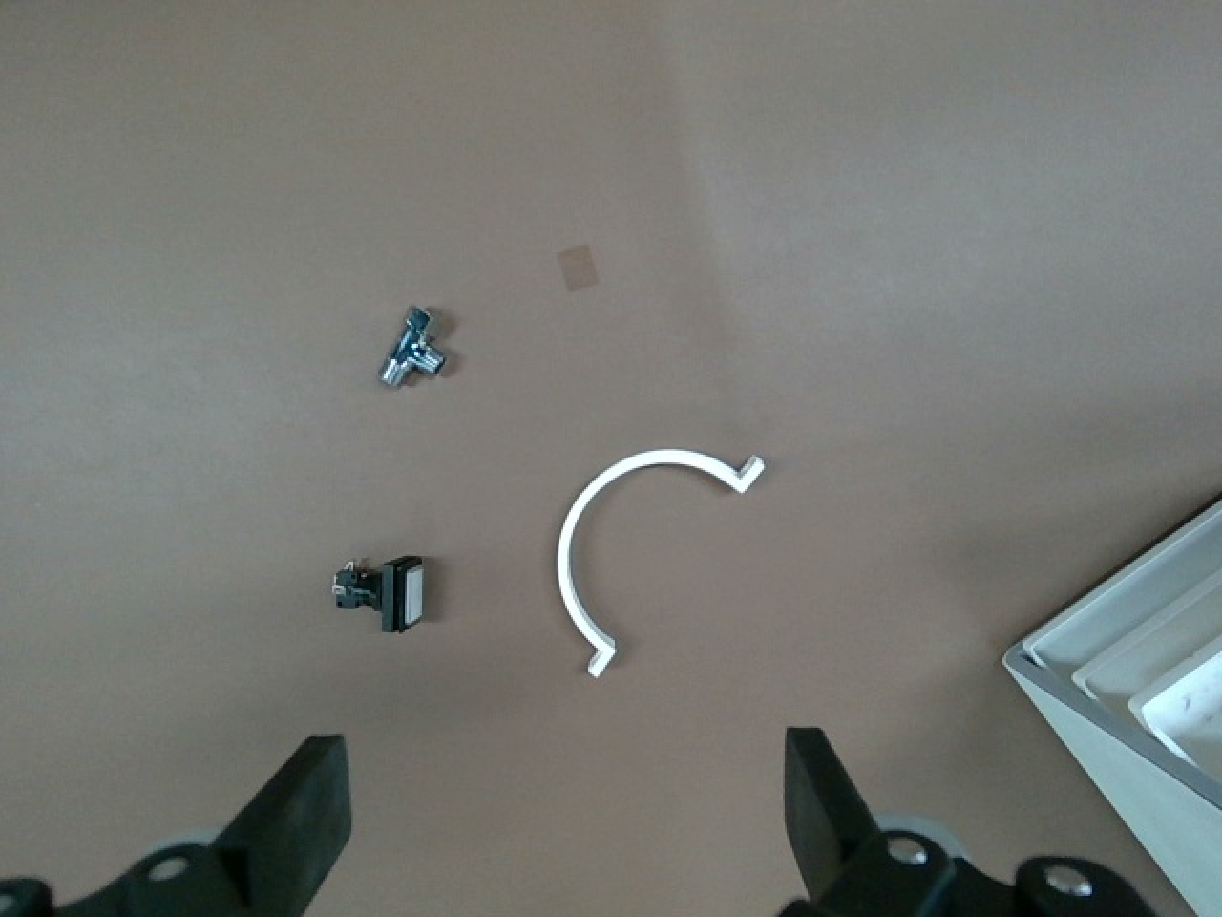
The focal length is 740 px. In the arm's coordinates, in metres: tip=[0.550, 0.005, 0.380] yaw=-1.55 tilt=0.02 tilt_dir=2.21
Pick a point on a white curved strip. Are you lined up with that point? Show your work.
White curved strip: at (739, 478)
Spot straight below the gripper: (611, 499)
Gap right in the image ≈ 0.091 m
Gap up in the image ≈ 0.016 m
Image right, in the arm's axes = (cos(yaw), sin(yaw)) = (cos(-1.55), sin(-1.55)) = (0.021, -1.000)
Image up, in the arm's axes = (-sin(yaw), cos(yaw)) = (1.000, 0.021)
Move = gap right × image right + gap up × image up = 0.091 × (0.021, -1.000) + 0.016 × (1.000, 0.021) = (0.018, -0.091) m
Goal = tip + move = (0.550, 0.005) + (0.018, -0.091) = (0.568, -0.086) m
Distance to move = √(0.018² + (-0.091)²) = 0.093 m
Lined up (within 0.02 m)? 0.093 ≥ 0.02, so no
